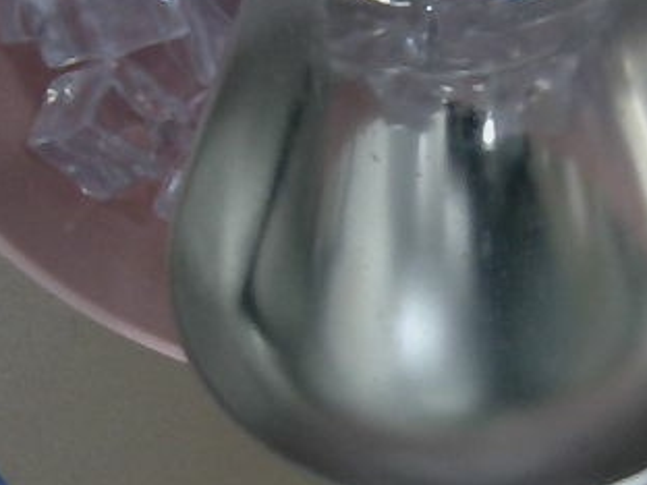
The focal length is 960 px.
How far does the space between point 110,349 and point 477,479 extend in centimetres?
23.4

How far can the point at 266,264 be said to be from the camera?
0.118 m

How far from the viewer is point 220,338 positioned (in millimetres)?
119

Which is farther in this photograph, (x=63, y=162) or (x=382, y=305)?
(x=63, y=162)

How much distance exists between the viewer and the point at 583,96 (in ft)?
0.396

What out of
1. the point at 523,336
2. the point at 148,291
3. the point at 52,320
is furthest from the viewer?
the point at 52,320

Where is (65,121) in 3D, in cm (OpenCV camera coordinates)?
(-5.6, -2.6, 21.9)

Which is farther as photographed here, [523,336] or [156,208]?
[156,208]

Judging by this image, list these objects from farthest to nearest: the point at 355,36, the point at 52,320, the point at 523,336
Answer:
the point at 52,320
the point at 355,36
the point at 523,336

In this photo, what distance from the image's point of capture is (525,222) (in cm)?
11.2

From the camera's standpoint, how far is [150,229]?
228 millimetres

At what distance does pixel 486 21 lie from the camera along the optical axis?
0.126 metres

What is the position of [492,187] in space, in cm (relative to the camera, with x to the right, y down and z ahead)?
(2.0, -0.6, 11.3)

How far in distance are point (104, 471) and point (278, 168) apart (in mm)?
257

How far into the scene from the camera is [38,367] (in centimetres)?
32.7

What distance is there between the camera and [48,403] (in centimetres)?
33.4

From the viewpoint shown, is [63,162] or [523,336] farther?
[63,162]

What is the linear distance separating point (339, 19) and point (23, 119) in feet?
0.350

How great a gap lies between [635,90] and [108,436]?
26.3cm

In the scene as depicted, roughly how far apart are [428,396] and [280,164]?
35mm

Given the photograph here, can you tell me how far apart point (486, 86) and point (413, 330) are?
0.032 m

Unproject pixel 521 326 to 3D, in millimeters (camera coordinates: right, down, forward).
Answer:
(23, 10, 108)

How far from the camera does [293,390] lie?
4.50 inches
